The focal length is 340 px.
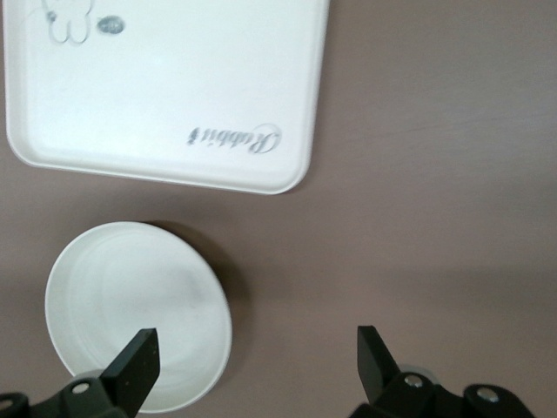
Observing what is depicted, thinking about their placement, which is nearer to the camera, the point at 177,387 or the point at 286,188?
the point at 286,188

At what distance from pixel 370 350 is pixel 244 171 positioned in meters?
0.21

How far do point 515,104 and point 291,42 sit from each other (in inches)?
7.52

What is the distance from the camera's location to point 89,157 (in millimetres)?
330

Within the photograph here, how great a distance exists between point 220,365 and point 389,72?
30.3 cm

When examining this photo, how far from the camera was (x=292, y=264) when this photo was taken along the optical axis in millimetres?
317

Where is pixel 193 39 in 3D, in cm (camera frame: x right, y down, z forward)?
(-7.8, -15.3, 29.9)

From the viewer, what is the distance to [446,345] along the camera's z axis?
0.30 m

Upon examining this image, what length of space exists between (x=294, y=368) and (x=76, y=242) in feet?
0.80

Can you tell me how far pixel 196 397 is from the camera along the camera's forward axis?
12.53 inches

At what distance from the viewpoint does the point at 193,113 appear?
12.14 inches

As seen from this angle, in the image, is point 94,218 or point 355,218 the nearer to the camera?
point 355,218

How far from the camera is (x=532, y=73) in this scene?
266 mm

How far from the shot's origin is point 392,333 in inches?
12.21

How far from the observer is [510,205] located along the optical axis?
11.06 inches

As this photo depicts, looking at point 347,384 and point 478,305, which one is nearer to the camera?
point 478,305

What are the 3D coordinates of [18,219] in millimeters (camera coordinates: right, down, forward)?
(-280, 9, 356)

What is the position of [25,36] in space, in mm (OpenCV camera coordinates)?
(-247, -169, 324)

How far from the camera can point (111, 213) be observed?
33.9cm

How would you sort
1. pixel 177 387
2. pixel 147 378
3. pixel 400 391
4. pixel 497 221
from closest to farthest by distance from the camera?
1. pixel 400 391
2. pixel 147 378
3. pixel 497 221
4. pixel 177 387

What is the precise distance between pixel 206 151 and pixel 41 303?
0.26m

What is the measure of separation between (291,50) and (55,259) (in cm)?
32.1

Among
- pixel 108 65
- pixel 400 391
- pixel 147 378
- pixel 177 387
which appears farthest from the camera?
pixel 177 387
